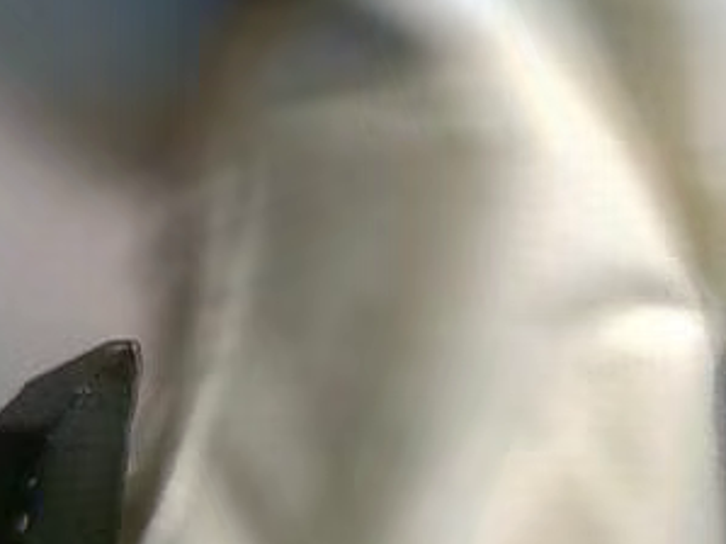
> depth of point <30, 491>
Close to 8 centimeters.
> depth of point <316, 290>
Close to 10 centimeters.
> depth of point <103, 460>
Close to 9 centimeters.
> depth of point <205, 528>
Close to 9 centimeters.
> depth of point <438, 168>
Close to 9 centimeters.
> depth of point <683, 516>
Close to 9 centimeters.
